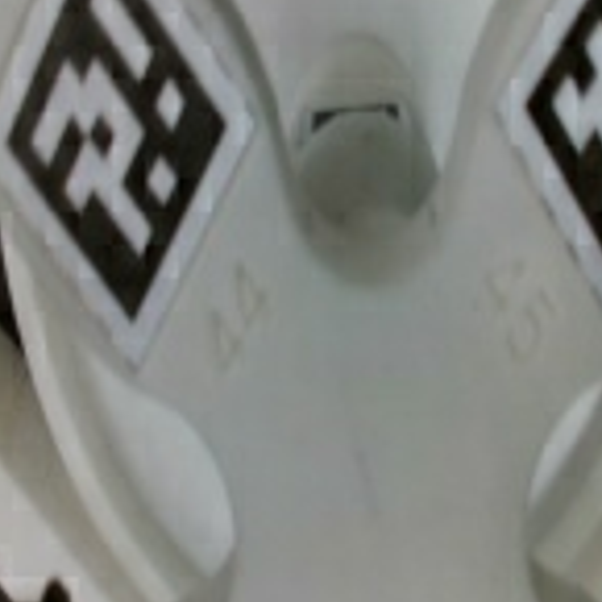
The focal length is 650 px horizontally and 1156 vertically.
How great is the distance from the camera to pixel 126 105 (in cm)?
8.2

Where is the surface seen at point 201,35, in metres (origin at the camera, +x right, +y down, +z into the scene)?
(-0.012, -0.018, 0.080)

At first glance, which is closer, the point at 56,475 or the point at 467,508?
the point at 467,508

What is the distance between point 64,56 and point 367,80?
0.103m

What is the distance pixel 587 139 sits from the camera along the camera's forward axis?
0.079 m

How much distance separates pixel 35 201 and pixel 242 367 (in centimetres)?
2.9

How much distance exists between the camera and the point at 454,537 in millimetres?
91

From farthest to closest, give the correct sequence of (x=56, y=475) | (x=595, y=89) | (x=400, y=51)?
(x=56, y=475) > (x=400, y=51) > (x=595, y=89)

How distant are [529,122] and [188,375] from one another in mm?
47

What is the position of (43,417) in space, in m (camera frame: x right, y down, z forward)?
(-0.084, 0.021, 0.216)

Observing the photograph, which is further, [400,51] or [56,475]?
[56,475]

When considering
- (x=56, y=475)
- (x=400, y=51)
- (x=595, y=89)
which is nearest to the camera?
(x=595, y=89)

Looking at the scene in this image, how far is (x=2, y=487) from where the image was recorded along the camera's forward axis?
0.203 meters

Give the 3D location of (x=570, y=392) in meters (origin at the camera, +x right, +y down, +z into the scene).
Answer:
(0.035, 0.007, 0.085)

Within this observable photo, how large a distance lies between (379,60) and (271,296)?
0.354ft

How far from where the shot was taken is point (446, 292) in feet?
0.276

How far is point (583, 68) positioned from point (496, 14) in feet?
0.037

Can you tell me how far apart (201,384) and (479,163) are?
1.56 inches

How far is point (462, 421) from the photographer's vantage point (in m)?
0.088

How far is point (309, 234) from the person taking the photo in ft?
0.281

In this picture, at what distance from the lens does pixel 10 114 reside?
8.4cm

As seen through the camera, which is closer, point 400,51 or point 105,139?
point 105,139

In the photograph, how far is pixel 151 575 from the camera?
217 mm
